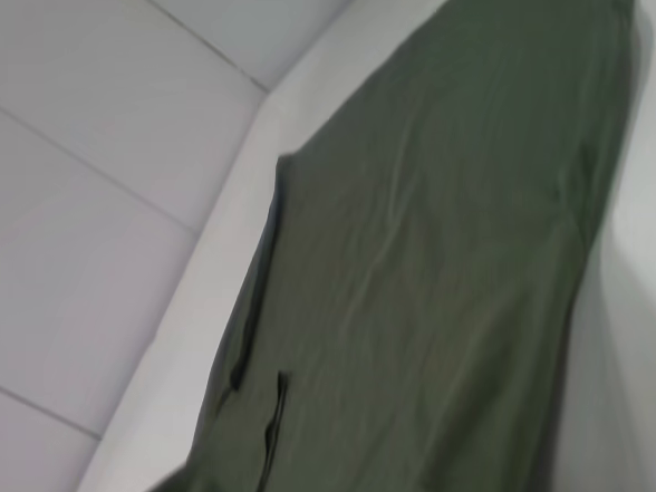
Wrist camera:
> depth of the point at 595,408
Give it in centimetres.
Close to 29.1 centimetres.
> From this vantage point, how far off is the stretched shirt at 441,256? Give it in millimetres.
445 millimetres.
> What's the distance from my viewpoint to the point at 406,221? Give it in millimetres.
The depth is 518 millimetres.
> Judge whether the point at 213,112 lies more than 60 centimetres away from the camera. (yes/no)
Yes
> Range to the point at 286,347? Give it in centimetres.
Close to 57.8 centimetres.
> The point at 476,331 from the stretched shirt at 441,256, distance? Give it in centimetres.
Close to 9.1 centimetres.
